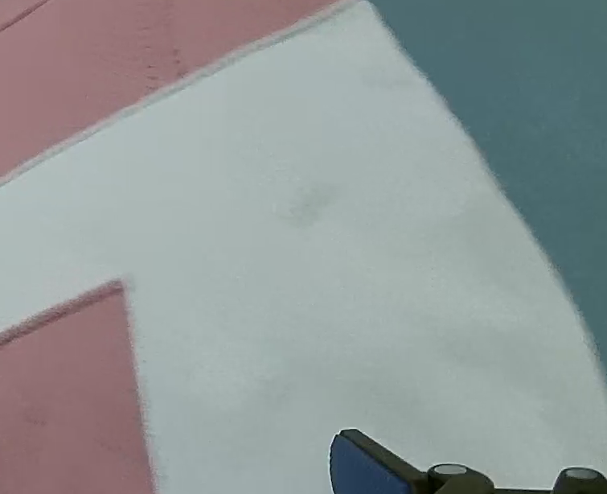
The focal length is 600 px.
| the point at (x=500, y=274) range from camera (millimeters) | 189 |
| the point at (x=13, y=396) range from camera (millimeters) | 210 |
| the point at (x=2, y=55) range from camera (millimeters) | 376 |
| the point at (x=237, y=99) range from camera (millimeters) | 267 |
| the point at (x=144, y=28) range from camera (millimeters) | 330 |
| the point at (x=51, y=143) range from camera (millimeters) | 294 |
